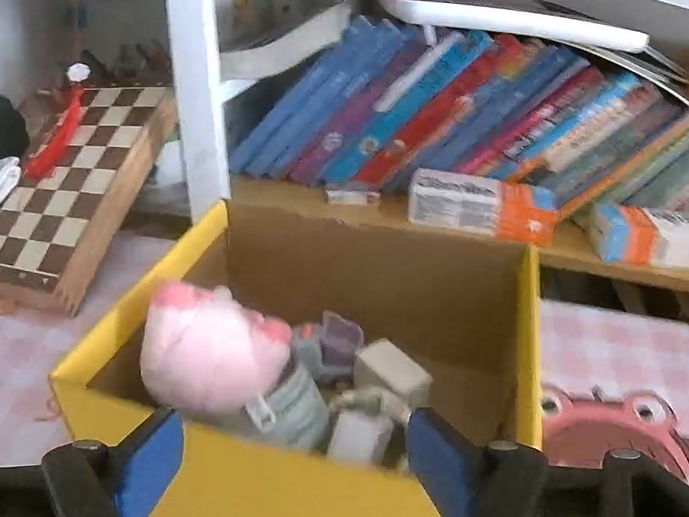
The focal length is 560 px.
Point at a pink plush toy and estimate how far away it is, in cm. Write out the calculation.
Position in the image: (208, 356)
Edges: (143, 341), (288, 360)
Apparent size = sqrt((288 - 143)^2 + (360 - 341)^2) = 146 px
Real size: about 8.1 cm
Depth = focal length * real size / apparent size = 560 * 8.1 / 146 = 31.1 cm
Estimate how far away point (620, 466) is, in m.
0.08
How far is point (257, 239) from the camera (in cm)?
43.7
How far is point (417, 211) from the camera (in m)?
0.54
